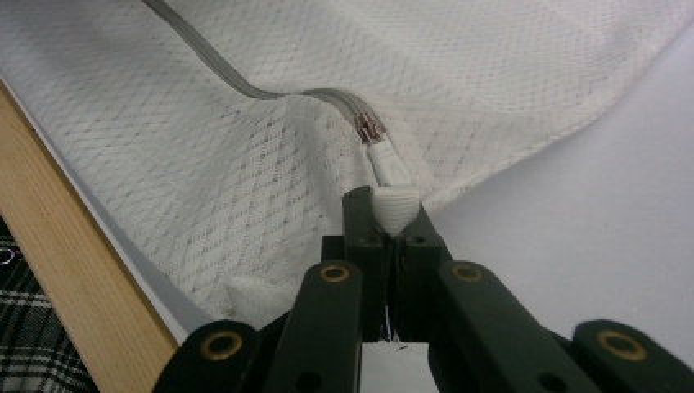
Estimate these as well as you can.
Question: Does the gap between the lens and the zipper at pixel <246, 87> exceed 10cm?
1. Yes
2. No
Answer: 1.

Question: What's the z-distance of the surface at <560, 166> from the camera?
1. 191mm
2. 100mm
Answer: 1.

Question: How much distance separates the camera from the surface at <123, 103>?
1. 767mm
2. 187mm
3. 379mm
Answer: 2.

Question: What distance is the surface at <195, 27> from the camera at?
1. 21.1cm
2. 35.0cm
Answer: 1.

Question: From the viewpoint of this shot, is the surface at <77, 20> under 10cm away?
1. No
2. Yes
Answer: 1.

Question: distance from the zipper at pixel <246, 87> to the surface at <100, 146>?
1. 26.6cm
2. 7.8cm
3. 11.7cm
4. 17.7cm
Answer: 2.

